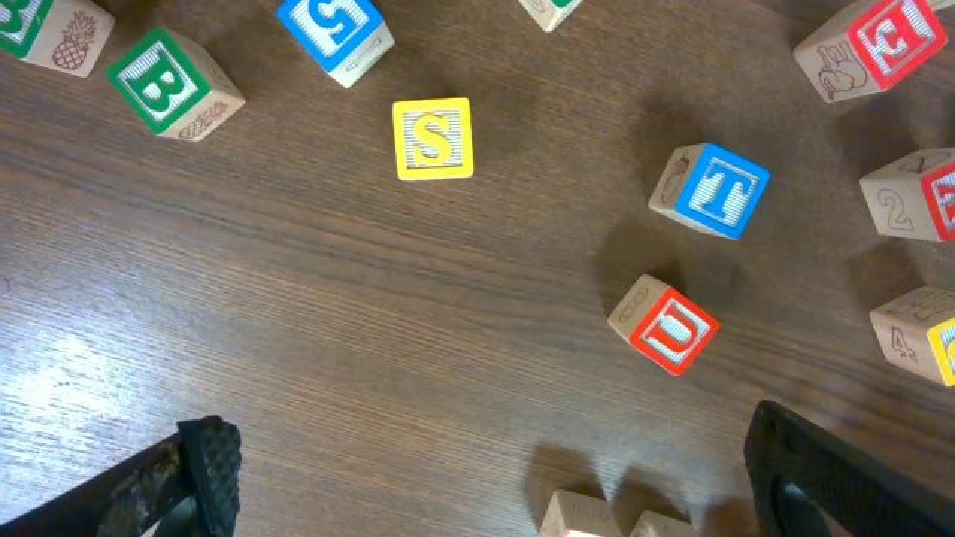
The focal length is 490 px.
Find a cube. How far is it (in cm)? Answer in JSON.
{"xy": [711, 187], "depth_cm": 19.5}
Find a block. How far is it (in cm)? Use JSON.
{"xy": [170, 81], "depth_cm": 18.5}
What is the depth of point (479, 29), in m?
0.212
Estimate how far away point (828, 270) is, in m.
0.234
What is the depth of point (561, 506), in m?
0.241
